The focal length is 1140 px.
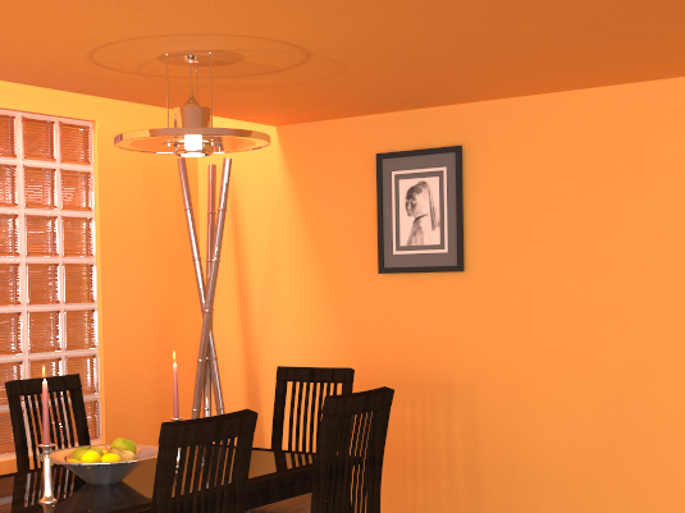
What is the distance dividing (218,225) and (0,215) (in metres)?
0.83

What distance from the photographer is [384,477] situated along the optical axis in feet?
14.2

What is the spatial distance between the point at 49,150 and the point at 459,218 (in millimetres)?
1529

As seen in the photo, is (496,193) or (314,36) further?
(496,193)

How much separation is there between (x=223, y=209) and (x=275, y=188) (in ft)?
1.07

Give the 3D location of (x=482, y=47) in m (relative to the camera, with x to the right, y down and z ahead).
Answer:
(0.38, -0.57, 3.18)

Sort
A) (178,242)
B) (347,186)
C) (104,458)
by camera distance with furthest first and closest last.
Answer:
(178,242) > (347,186) > (104,458)

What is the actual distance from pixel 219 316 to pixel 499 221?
1.35m

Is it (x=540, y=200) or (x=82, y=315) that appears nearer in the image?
(x=540, y=200)

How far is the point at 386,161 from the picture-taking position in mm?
4326

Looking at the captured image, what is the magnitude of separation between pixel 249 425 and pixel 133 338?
2154 millimetres

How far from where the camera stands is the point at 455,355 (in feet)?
13.7

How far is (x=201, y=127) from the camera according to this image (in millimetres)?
2982

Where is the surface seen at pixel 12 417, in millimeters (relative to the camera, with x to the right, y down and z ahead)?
(-995, 485, 3372)

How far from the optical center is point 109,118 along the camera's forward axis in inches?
175

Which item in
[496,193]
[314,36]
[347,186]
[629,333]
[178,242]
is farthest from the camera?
[178,242]

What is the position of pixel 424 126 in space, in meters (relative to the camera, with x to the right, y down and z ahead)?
(0.30, -0.48, 4.25)

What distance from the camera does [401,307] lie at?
4.30m

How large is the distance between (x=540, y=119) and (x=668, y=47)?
79 cm

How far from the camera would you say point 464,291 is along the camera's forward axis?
13.6 ft

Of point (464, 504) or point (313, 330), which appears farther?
point (313, 330)

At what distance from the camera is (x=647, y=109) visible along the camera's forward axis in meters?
3.79

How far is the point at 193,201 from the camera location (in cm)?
484
